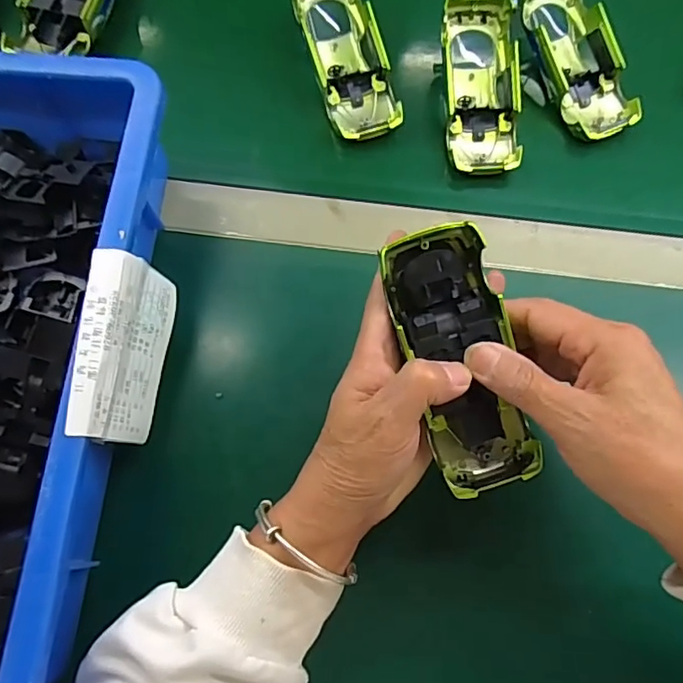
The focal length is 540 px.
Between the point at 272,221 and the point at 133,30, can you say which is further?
the point at 133,30

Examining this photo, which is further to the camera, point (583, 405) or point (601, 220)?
point (601, 220)

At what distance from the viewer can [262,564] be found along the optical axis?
25.9cm

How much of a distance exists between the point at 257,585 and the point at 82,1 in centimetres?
44.3

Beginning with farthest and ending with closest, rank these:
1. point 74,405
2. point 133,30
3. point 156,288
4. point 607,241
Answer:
point 133,30, point 607,241, point 156,288, point 74,405

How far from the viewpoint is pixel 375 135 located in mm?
415

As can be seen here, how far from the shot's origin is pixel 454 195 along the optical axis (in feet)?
1.37

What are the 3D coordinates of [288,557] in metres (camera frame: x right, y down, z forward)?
(-0.025, 0.105, 0.261)

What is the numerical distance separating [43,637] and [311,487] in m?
0.13

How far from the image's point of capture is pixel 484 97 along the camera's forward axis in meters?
0.43

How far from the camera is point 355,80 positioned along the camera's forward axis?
16.74 inches

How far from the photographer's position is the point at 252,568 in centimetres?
25.9

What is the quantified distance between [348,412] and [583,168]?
0.30 m

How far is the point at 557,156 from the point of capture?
421mm

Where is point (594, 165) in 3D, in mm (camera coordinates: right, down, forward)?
(197, -137, 416)

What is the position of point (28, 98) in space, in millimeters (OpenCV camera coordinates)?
(-197, -152, 359)

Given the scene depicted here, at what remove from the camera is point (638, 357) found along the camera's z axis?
0.23 metres

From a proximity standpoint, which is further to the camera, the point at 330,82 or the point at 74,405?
the point at 330,82

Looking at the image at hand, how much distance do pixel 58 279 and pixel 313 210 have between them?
0.573 ft

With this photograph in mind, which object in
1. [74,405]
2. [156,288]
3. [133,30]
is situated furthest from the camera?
[133,30]

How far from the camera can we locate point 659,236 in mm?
383

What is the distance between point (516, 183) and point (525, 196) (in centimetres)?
1.2

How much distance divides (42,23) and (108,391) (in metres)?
0.32
